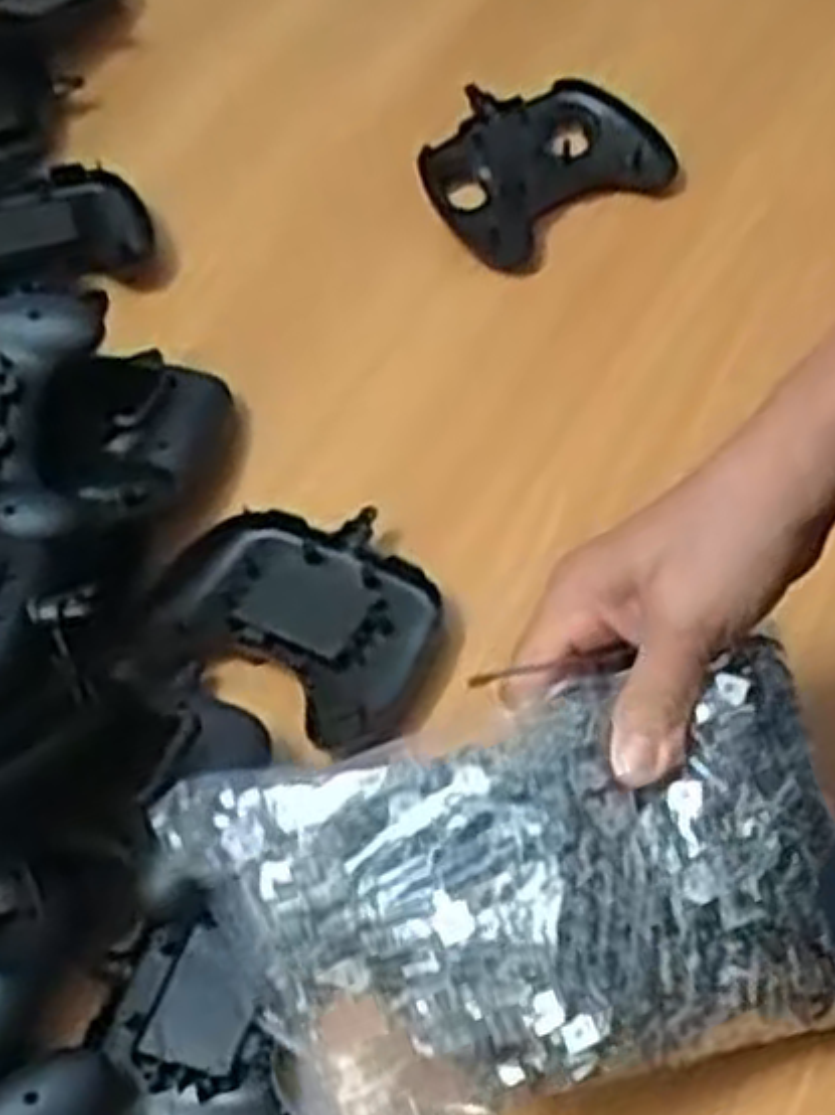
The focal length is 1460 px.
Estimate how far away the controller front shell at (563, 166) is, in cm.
76.9
